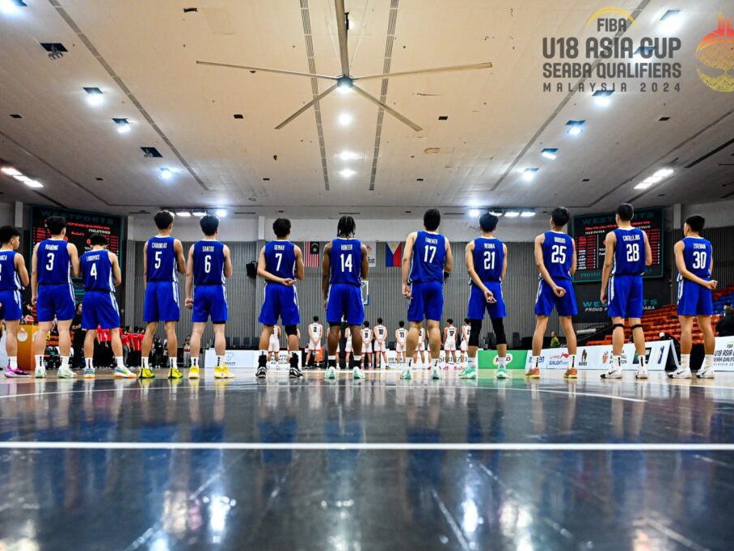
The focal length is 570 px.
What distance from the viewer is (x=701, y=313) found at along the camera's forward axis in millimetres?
6716

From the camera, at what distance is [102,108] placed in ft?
41.5

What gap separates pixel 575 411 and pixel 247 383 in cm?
327

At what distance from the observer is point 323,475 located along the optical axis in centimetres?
123

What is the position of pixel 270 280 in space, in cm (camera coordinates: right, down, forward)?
(-110, 6, 647)

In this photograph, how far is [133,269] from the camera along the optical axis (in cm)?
2352

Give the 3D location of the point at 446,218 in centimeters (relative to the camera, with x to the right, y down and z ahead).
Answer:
(329, -238, 2377)

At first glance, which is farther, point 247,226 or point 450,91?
point 247,226

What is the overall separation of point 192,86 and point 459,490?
39.2ft

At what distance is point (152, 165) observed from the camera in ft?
54.8

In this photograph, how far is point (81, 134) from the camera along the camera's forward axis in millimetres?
14151

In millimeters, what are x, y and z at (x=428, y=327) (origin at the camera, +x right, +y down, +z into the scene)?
(679, 569, 6312)

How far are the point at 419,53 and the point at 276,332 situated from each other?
9.71 meters

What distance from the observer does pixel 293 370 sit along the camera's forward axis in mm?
6376

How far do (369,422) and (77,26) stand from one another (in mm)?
9825

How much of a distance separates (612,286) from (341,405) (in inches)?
197

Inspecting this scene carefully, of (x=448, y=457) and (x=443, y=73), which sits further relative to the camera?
(x=443, y=73)

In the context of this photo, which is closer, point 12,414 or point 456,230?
point 12,414

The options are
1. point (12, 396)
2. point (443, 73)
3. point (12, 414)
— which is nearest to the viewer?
point (12, 414)

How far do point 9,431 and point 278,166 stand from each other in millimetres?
15651

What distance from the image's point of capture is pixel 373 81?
37.5ft

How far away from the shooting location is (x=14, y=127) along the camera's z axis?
539 inches

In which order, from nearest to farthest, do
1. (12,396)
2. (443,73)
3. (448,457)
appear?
(448,457) < (12,396) < (443,73)
